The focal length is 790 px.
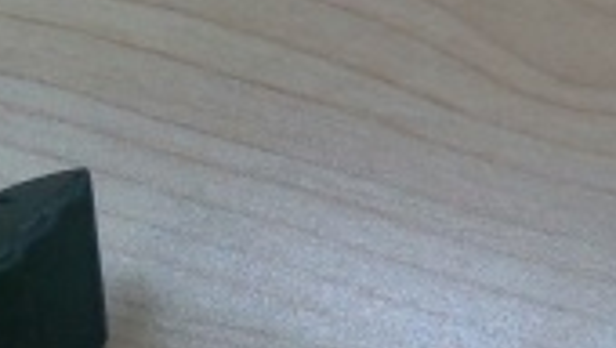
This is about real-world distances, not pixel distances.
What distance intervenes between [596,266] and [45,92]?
8.5 cm

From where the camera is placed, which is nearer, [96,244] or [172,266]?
[96,244]

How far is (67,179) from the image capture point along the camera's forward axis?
8.8 centimetres

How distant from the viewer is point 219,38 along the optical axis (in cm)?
12.6

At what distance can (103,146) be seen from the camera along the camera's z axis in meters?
0.12

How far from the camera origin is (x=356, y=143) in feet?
0.38

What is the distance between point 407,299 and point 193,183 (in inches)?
1.37

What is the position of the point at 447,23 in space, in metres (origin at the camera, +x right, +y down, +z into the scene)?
(0.022, -0.024, 0.125)

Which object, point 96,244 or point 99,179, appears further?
point 99,179

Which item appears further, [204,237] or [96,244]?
[204,237]

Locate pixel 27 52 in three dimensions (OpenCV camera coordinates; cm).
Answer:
(-4.4, -1.9, 12.7)

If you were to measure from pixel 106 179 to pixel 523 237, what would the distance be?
0.06 metres

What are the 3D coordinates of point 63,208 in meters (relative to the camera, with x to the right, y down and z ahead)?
(-0.025, 0.003, 0.082)

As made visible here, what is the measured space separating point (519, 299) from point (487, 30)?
1.73 inches

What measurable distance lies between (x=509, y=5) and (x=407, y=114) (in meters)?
0.03

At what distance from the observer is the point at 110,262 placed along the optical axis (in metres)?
0.11

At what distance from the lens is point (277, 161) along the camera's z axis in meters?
0.12

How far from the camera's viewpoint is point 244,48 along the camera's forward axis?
125 millimetres

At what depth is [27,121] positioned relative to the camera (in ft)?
0.40

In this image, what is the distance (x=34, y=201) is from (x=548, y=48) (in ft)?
0.26

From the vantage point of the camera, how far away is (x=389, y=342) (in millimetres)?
103
